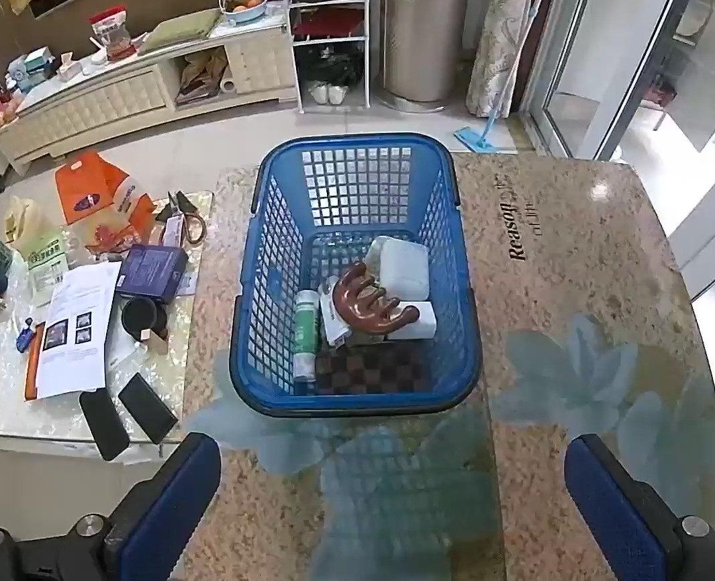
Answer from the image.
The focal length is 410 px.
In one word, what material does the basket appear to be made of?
Plastic
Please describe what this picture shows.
The picture shows a basket holding several small items on a speckled table, with a cluttered side table to the left and a household room in the background.
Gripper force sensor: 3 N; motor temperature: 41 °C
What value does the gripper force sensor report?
3 N
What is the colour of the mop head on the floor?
The mop head is light blue.
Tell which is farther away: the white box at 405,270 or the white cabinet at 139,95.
the white cabinet
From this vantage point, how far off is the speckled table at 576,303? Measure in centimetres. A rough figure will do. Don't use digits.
forty-three centimetres
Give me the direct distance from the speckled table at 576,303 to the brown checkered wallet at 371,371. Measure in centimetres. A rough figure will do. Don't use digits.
twenty-five centimetres
